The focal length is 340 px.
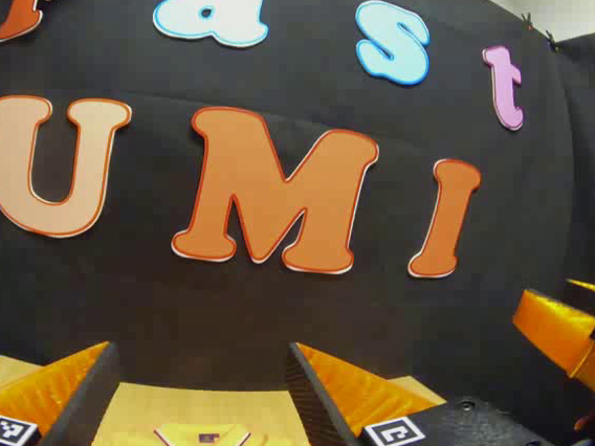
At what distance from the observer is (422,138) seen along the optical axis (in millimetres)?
653

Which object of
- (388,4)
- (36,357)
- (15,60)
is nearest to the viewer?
(15,60)

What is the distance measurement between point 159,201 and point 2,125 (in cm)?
34.7

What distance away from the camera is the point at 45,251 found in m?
0.468

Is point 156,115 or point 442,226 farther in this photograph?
point 442,226

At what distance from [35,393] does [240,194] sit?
481 millimetres

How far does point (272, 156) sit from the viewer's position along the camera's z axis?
0.548 metres

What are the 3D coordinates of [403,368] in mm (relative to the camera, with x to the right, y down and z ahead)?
(289, 401, 741)

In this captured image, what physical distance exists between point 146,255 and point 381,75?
0.610 metres

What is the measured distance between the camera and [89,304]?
0.513 metres

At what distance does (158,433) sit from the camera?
1.683 ft

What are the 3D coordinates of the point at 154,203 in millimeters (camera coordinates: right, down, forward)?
(-232, -35, 509)

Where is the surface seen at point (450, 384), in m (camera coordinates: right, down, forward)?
(0.487, 0.522, 0.803)

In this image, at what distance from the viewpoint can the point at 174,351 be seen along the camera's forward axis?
586 mm

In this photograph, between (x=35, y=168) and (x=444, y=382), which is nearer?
(x=35, y=168)

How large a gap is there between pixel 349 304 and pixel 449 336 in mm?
345

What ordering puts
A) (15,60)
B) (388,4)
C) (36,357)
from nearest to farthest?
(15,60) < (36,357) < (388,4)

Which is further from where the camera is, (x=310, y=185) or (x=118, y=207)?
(x=310, y=185)

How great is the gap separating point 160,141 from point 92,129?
0.122m

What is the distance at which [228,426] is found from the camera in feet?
1.878

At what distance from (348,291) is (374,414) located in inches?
22.49

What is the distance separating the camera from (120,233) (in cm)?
50.3

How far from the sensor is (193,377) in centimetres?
61.0
